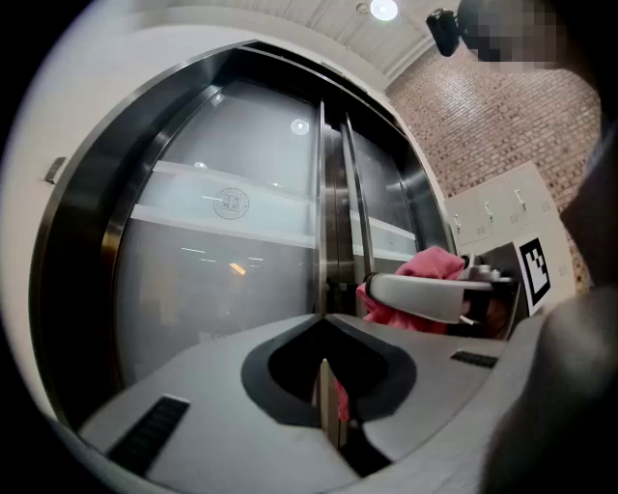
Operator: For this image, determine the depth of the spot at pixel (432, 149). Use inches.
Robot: 59.4 inches
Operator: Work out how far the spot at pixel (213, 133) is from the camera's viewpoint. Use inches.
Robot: 19.7 inches
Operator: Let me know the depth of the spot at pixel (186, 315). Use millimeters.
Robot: 328 millimeters
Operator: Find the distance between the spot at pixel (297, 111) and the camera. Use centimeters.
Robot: 81.4 centimeters
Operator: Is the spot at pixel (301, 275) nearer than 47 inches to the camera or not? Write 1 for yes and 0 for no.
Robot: 1
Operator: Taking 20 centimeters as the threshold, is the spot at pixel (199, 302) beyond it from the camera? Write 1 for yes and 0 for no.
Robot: 1
